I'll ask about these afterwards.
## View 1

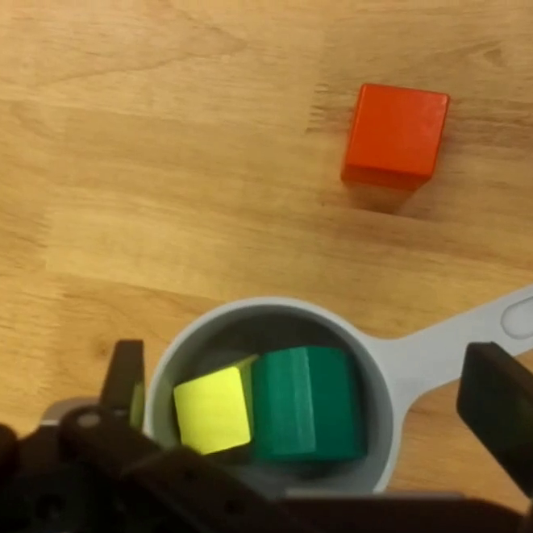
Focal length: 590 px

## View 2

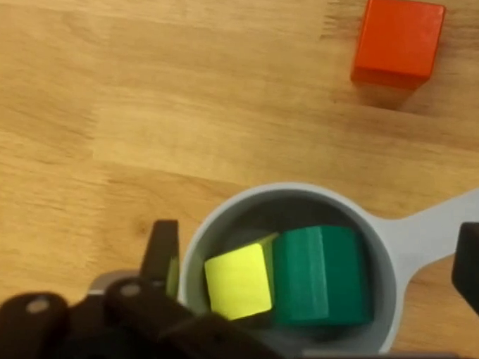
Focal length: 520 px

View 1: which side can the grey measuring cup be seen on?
Right
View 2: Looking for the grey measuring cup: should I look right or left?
Right
